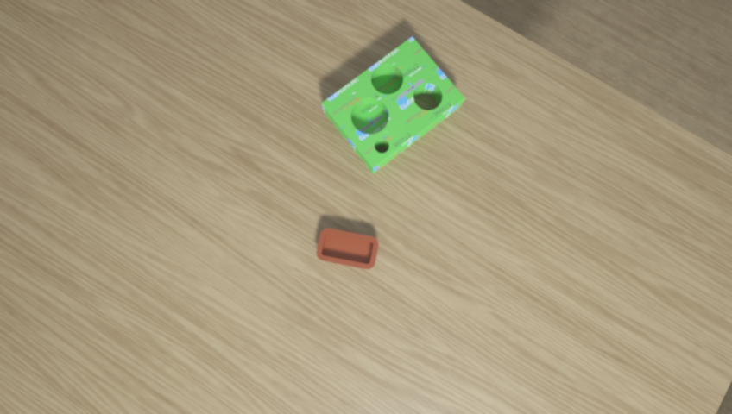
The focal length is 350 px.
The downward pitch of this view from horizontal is 83°.
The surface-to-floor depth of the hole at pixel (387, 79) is 2.8 centimeters.
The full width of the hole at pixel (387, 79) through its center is 4.3 centimeters.
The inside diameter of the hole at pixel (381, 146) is 1.9 centimeters.
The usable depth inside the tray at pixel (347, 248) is 0.8 centimeters.
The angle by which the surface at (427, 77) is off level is 0°.
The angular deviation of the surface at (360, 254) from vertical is 90°.
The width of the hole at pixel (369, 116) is 5.0 centimeters.
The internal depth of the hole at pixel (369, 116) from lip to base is 1.9 centimeters.
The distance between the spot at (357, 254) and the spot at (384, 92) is 23.0 centimeters.
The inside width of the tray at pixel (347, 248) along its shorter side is 2.9 centimeters.
